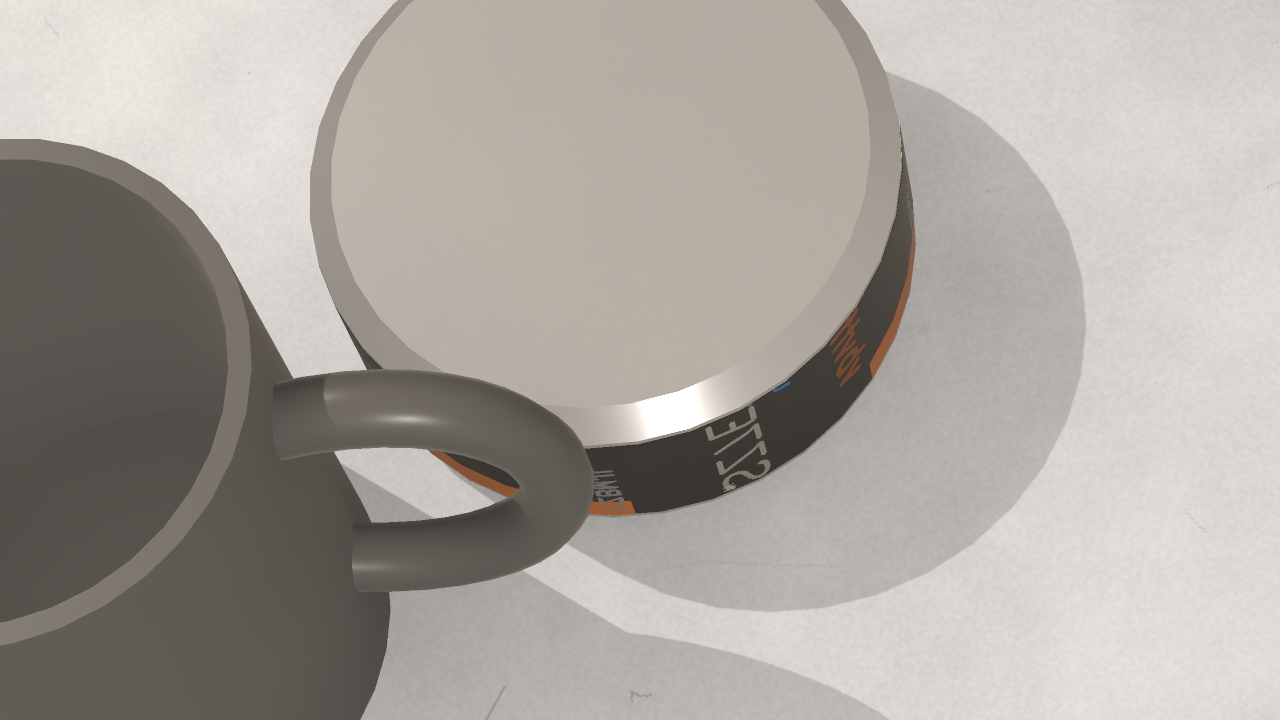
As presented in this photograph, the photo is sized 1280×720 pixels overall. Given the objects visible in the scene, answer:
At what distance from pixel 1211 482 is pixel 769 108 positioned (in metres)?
0.082

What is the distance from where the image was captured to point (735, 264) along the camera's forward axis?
1.749 feet

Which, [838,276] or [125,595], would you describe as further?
[838,276]

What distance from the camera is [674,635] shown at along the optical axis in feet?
1.804

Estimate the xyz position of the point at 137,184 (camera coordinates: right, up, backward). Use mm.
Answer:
(-64, 22, -491)

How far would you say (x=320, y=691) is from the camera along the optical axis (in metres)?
0.532

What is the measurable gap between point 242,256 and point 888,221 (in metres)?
0.106

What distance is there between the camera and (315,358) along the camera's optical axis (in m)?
0.576

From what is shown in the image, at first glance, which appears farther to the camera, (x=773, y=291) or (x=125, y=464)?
(x=125, y=464)

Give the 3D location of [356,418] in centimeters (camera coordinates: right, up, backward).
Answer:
(-3.6, -0.7, -48.6)

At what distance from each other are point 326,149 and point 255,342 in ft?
0.241

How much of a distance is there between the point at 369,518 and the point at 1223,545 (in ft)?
0.404

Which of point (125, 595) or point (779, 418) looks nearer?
point (125, 595)

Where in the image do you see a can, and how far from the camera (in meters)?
(624, 224), 0.538 meters

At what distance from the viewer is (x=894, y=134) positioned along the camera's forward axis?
54.2cm

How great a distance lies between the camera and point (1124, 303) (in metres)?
0.561

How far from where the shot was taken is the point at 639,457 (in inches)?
21.01

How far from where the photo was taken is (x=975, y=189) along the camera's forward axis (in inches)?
22.51
